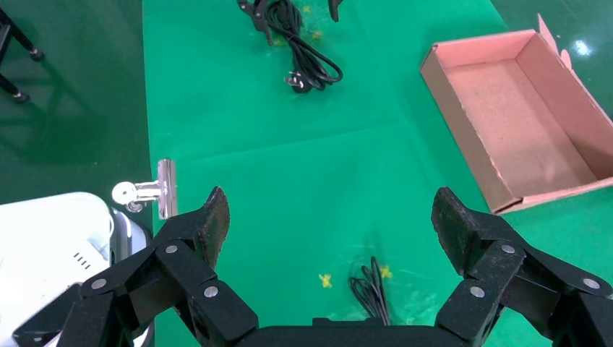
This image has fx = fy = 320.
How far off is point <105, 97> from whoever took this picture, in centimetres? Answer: approximately 128.7 cm
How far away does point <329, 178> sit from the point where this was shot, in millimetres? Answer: approximately 392 mm
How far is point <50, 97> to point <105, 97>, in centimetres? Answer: approximately 20.1 cm
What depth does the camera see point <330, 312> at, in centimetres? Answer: approximately 32.8 cm
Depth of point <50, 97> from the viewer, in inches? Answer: approximately 49.4 in
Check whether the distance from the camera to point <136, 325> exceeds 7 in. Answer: no
